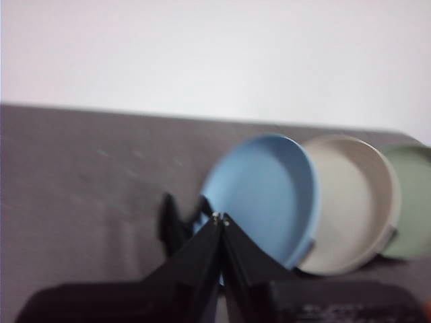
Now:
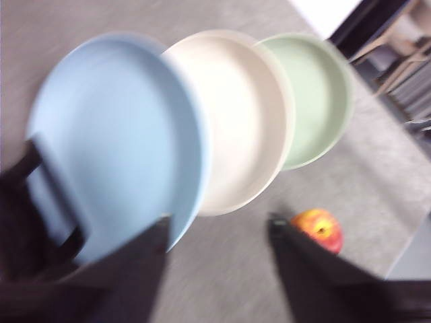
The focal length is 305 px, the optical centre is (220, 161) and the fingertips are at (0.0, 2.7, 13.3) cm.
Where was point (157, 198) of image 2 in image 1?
[278, 238]
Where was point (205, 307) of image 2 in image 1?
out of view
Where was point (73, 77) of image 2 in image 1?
[233, 162]
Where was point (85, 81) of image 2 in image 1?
[240, 164]
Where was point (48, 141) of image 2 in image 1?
[213, 200]
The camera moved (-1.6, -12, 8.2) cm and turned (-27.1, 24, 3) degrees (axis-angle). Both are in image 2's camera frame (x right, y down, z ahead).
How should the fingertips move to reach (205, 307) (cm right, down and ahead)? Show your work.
Match in image 1: out of view, so can't triangulate
Depth ≈ 33.9 cm
Right of the camera = (x - centre x) × depth / focal length = (205 - 220) × 33.9 / 305 = -1.7 cm
Down from the camera = (y - centre y) × depth / focal length = (307 - 161) × 33.9 / 305 = 16.2 cm
Offset = (right, down, depth) - fingertips = (-1.7, 16.2, 33.9) - (0.0, 2.7, 13.3) = (-1.7, 13.5, 20.6) cm
Would closing now pinch that exact spot? no
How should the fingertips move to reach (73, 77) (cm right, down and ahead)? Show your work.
Match in image 1: (233, 162)
Lens distortion: small
Without the rotation = (233, 162) rotated by (27.1, -24, -3) degrees = (85, 0)
Disparity in y = 0 - 77 = -77 px
Pixels from centre = 0 - 161 = -161 px
Depth = (focal length × move down - pixels from centre × move ahead) / disparity = (305 × (-12) - (-161) × 8.2) / (-77) = (-3660 - (-1320.2)) / (-77) = -2339.8 / (-77) = 30.4 cm
Right of the camera ≈ -14.5 cm
Down from the camera ≈ -8.4 cm
Offset = (right, down, depth) - fingertips = (-14.5, -8.4, 30.4) - (0.0, 2.7, 13.3) = (-14.5, -11.1, 17.1) cm
Would closing now pinch that exact spot? no
